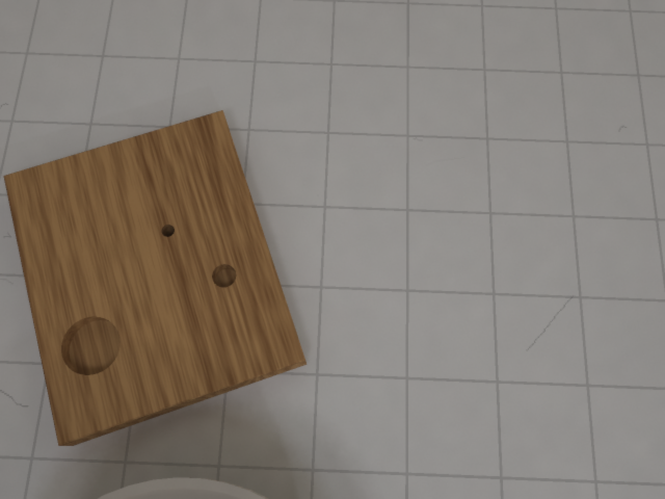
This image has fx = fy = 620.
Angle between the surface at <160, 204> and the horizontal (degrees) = 0
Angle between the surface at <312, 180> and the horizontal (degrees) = 0
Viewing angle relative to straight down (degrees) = 18
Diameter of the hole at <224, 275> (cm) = 1
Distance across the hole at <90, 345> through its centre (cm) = 2
